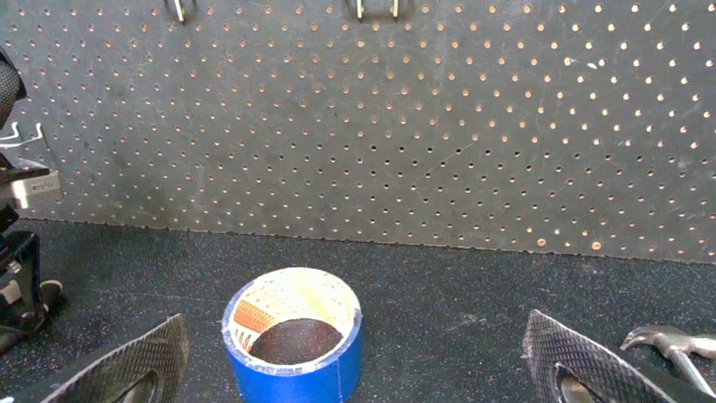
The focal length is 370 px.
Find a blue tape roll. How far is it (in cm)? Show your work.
Position in the image: (319, 381)
Opposite edges: (223, 335), (360, 335)
Size in the image = 360 - 223 = 137 px
Real size ≈ 8.5 cm
Distance from the camera = focal length · real size / size in the image = 370 · 8.5 / 137 = 23.0 cm
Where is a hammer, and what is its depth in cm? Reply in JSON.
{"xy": [675, 343], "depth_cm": 25.8}
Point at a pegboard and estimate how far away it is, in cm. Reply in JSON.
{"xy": [490, 124], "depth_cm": 31.4}
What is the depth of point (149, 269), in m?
0.354
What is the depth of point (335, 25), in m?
0.296
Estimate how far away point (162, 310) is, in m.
0.307
